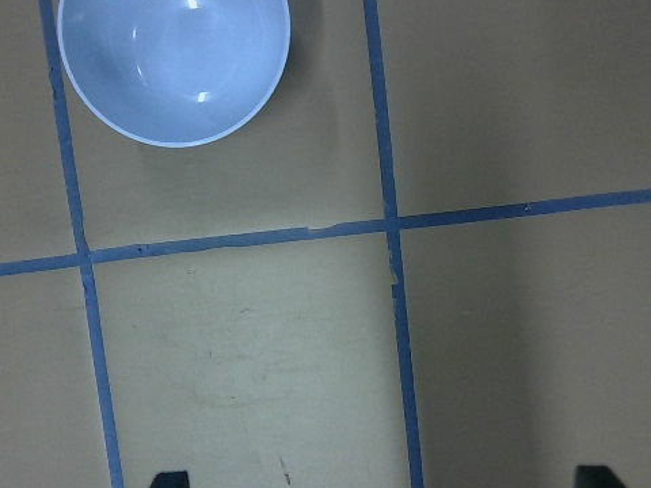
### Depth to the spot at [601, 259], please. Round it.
0.47m

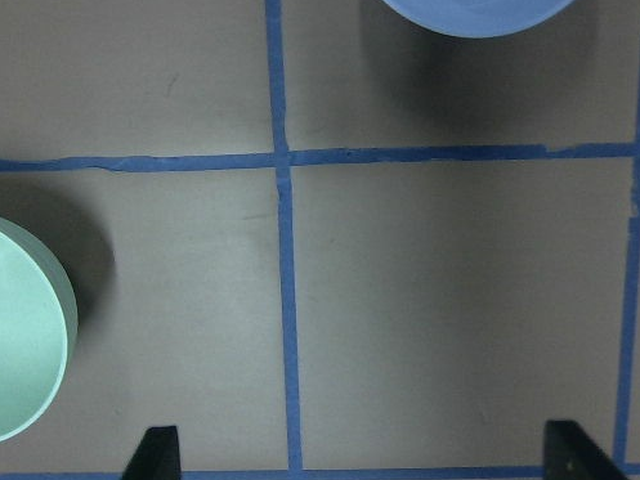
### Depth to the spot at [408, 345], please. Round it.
0.44m

